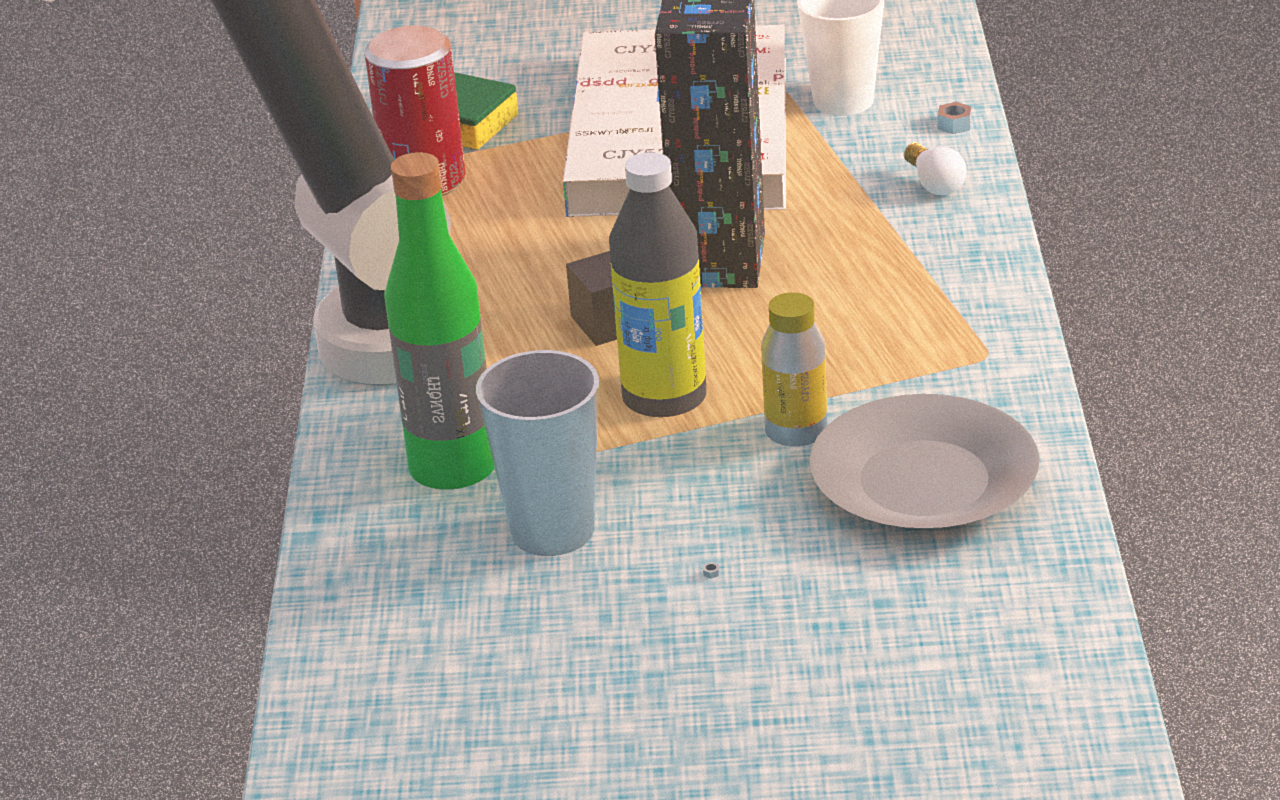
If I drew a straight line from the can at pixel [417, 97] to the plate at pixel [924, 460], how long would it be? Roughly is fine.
0.5 m

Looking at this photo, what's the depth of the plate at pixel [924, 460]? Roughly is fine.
1.8 m

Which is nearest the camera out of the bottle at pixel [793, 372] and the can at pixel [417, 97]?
the bottle

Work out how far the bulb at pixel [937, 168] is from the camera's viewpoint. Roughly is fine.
2.1 m

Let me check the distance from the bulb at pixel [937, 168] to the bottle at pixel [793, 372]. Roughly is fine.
0.3 m

